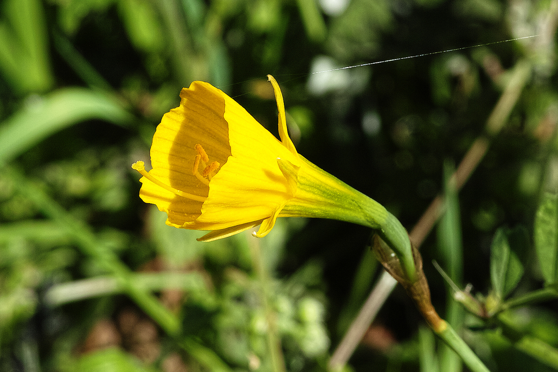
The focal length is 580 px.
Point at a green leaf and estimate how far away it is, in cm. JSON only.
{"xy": [508, 259], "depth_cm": 8.5}
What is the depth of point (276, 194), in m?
0.072
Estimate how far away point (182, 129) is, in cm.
7.8
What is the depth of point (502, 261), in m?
0.085
